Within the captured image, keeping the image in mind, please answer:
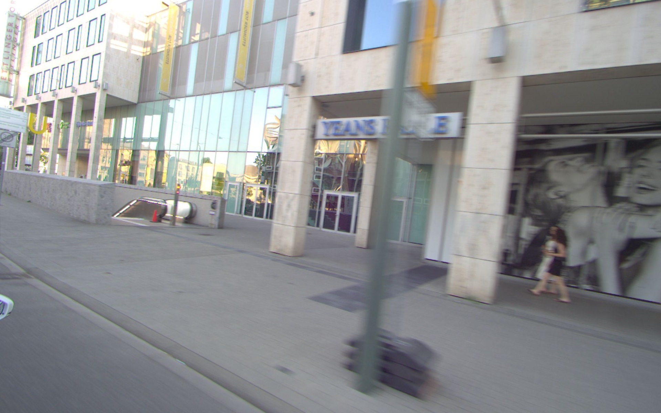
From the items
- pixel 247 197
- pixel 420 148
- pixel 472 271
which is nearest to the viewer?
pixel 420 148

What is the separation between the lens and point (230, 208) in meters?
25.5

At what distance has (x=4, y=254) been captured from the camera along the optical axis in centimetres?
636

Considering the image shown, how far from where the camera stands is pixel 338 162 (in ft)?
221

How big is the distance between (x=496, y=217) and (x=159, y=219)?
1390cm

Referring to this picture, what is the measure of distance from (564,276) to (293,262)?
619 centimetres

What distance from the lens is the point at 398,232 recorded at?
296 centimetres

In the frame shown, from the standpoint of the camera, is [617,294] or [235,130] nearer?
[617,294]

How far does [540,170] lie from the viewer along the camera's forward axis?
8971 mm

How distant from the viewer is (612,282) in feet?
26.5

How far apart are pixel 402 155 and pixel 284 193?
22.6 ft

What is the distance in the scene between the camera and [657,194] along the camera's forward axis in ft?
25.4

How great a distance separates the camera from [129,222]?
13.8 meters

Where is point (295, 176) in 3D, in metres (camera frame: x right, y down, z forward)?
(-1.00, -1.03, 9.31)

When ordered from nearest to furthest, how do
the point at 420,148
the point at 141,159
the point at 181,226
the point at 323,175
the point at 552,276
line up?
the point at 420,148, the point at 552,276, the point at 181,226, the point at 323,175, the point at 141,159

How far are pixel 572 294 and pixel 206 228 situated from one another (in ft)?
45.8

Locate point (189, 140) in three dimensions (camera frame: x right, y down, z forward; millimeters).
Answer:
(-12091, -6119, 28727)

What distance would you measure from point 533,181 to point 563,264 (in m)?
2.56

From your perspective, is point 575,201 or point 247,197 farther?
point 247,197

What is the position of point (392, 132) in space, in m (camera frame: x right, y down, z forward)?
(0.51, -0.68, 2.87)

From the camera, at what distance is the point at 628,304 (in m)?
7.87

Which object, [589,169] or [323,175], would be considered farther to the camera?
[323,175]

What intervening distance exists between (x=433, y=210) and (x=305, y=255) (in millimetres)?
4174
